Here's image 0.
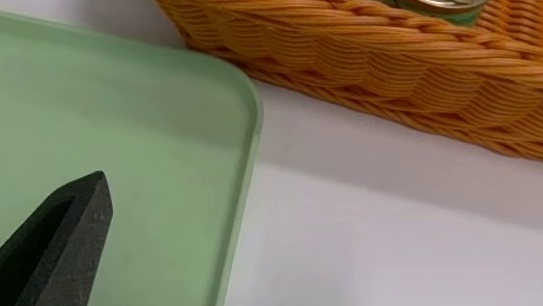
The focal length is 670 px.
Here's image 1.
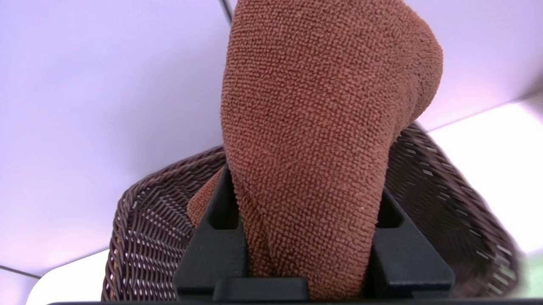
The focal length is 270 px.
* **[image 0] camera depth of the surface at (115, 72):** 0.337 m
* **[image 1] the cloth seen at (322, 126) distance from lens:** 0.065 m
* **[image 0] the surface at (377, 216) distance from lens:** 0.308 m
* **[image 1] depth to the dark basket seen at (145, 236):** 0.278 m
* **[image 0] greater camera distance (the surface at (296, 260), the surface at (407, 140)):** the surface at (407, 140)
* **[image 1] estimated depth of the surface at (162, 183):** 0.290 m
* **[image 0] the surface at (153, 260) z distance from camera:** 0.282 m
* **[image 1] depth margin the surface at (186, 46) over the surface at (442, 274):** 0.151 m
